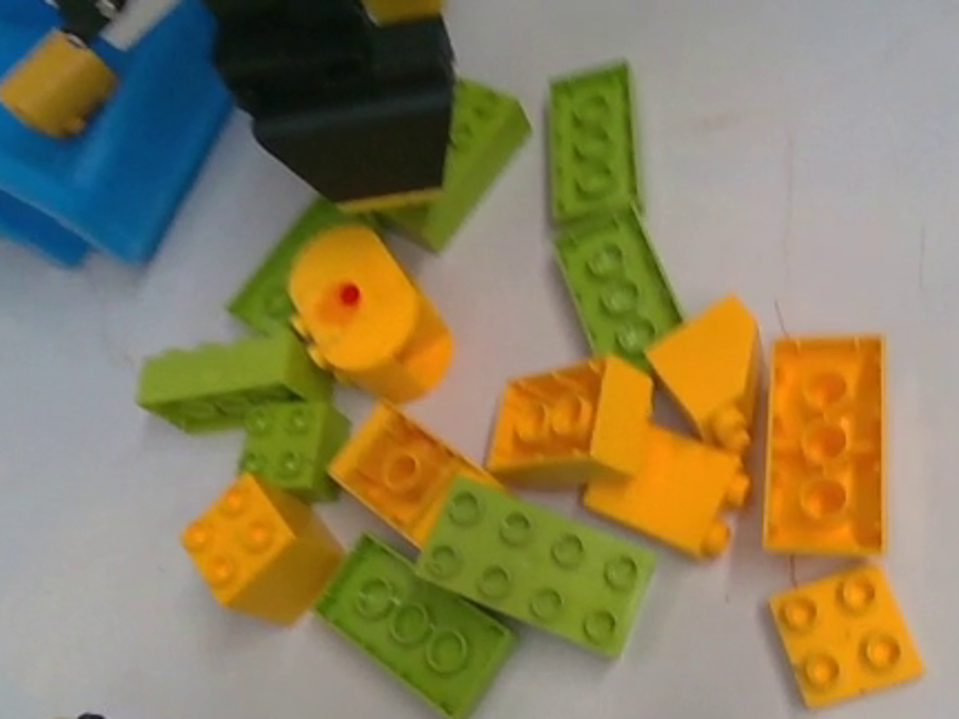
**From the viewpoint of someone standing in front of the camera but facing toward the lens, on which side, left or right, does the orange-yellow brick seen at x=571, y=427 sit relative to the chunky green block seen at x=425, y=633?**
Left

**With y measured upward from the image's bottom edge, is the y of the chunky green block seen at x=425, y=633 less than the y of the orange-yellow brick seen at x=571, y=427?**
Yes

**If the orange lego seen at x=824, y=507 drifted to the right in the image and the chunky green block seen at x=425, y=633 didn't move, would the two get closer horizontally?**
No

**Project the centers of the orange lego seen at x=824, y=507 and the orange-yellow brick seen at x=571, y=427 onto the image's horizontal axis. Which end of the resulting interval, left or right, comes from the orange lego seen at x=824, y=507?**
Right

